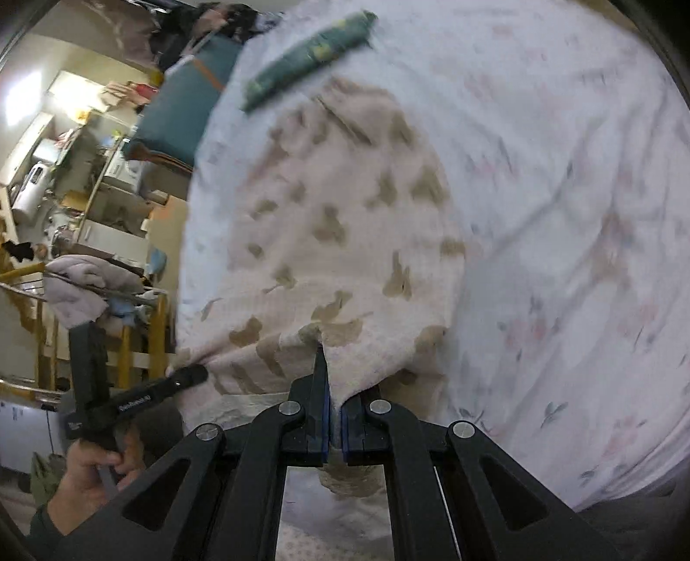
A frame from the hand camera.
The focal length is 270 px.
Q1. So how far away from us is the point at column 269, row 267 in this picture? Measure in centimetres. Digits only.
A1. 28.6

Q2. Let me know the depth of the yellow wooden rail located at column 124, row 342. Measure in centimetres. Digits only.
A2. 116.0

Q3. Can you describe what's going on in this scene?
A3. A black gripper is pinching a pale pink cloth with brown patches over a white floral sheet. A rolled green item lies near the top of the cloth, and a hand holds a black device at the lower left. A cluttered room with shelves and a wooden rack or chair fills the left side.

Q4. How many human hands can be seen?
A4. One hand can be seen.

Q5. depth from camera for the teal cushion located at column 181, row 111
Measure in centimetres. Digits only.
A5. 50.7

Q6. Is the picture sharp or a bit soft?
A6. A bit soft and blurry

